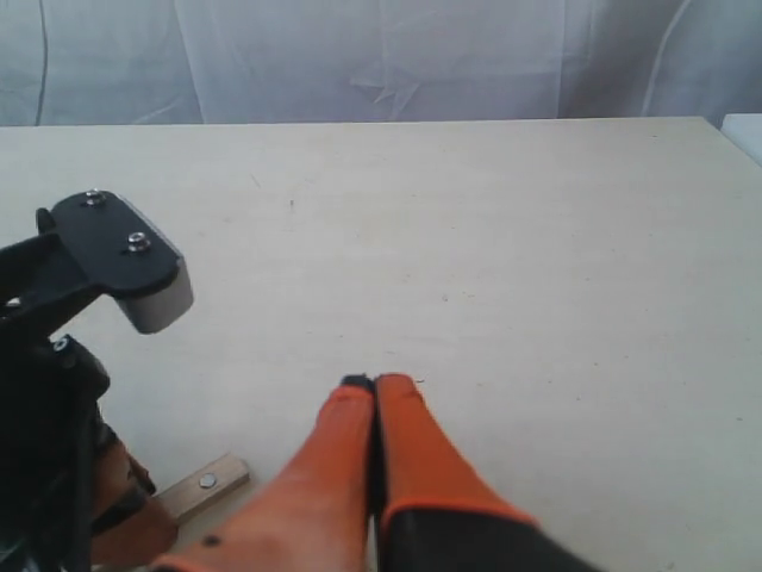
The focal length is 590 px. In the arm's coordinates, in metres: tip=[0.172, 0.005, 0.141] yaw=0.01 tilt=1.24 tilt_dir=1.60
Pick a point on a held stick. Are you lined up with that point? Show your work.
Held stick: at (206, 483)
Where the gripper would land if lowered vertically: below the picture
Gap right in the picture ≈ -0.091 m
Gap up in the picture ≈ 0.086 m
Picture right, in the arm's axes = (cos(yaw), sin(yaw)) = (cos(0.01), sin(0.01)) = (1.000, 0.010)
Picture up, in the arm's axes = (-sin(yaw), cos(yaw)) = (-0.010, 1.000)
Move = gap right × picture right + gap up × picture up = -0.091 × (1.000, 0.010) + 0.086 × (-0.010, 1.000) = (-0.092, 0.085) m
Goal = tip + move = (0.172, 0.005) + (-0.092, 0.085) = (0.080, 0.090) m
Distance to move = √((-0.092)² + 0.085²) = 0.125 m
Lined up (within 0.02 m)? 0.125 ≥ 0.02, so no
